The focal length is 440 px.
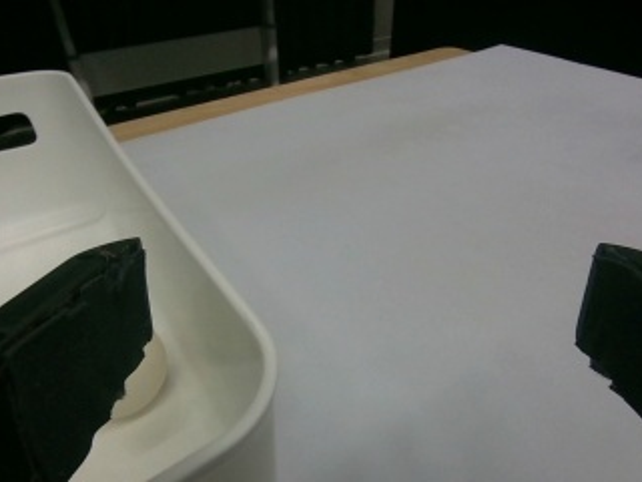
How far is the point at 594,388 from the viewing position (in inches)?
7.77

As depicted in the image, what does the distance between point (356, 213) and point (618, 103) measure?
374mm

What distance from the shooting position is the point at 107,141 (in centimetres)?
18.9

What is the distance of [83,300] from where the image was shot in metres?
0.067

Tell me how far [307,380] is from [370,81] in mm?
428

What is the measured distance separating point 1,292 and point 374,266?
0.704 ft

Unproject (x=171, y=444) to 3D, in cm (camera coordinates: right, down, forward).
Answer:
(-6.1, 8.3, 17.7)

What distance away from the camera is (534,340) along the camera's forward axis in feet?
0.720

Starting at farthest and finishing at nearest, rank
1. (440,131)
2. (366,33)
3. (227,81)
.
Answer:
(366,33)
(227,81)
(440,131)

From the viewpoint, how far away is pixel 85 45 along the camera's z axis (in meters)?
1.484

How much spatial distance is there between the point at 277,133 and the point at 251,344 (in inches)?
13.20

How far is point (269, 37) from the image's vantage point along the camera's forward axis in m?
1.849

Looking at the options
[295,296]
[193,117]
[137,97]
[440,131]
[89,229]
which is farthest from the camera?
[137,97]

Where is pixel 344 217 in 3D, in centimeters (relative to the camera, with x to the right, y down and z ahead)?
(1.6, -1.6, 30.6)

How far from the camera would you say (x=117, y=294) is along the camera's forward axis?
0.247 feet

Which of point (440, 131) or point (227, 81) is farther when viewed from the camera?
point (227, 81)

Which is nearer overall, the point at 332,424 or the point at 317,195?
the point at 332,424

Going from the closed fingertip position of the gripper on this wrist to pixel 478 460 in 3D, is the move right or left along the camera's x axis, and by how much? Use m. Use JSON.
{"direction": "right", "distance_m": 0.052}

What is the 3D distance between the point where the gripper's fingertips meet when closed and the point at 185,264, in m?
0.059

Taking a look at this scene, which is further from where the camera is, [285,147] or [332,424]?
[285,147]

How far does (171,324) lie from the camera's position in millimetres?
210

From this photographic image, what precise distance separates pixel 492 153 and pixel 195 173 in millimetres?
256

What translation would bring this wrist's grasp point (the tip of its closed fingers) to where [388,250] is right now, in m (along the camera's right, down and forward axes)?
(0.032, -0.002, 0.164)

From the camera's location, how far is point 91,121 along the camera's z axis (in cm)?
21.5

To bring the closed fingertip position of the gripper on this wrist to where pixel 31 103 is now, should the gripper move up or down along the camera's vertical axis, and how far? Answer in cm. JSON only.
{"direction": "up", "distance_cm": 9.2}

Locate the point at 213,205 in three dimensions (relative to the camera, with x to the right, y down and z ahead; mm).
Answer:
(-78, -26, 318)

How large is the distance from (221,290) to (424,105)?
0.419 m
